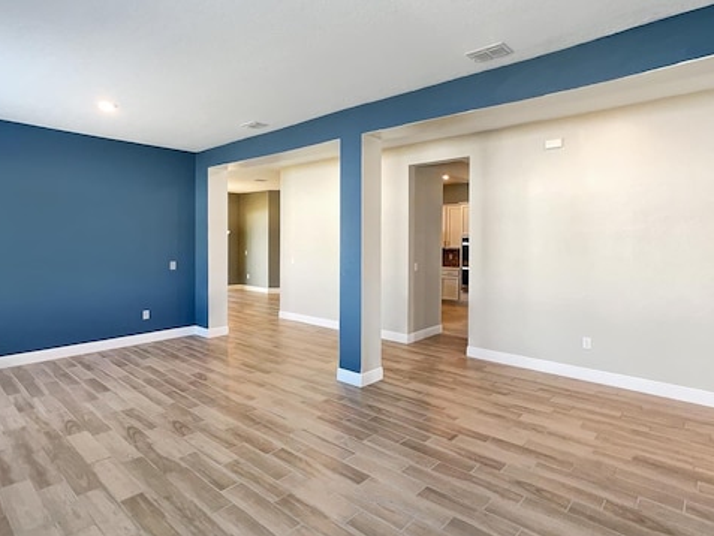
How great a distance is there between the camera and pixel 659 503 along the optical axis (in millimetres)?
2248

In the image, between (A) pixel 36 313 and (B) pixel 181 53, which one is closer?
(B) pixel 181 53

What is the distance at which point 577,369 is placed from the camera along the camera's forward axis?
14.4ft

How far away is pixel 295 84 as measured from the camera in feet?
11.7

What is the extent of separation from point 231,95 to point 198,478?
315cm

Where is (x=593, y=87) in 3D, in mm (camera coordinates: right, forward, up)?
(1593, 2852, 1210)

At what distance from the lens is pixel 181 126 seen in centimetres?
489

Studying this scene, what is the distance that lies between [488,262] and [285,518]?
12.4 ft

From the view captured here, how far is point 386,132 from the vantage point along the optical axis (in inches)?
160

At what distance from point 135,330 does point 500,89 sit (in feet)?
17.9

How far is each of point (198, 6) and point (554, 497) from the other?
3422 mm

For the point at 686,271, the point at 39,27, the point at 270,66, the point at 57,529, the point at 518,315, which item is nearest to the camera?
the point at 57,529

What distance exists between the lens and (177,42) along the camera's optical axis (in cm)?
282

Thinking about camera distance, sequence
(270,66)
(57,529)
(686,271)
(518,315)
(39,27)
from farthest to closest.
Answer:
(518,315) > (686,271) > (270,66) > (39,27) > (57,529)

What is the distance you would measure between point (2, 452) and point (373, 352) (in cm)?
301

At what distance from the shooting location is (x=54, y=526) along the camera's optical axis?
80.0 inches

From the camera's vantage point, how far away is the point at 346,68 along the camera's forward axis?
10.6 ft

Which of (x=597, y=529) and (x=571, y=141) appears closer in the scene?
(x=597, y=529)

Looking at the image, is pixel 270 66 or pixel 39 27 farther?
pixel 270 66

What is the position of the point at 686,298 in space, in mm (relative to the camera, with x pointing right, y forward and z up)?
(2997, 3792, -287)

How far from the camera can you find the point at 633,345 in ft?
13.3

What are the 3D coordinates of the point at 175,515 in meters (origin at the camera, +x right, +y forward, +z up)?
(-0.95, 2.12, -1.30)

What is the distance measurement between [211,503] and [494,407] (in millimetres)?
2412
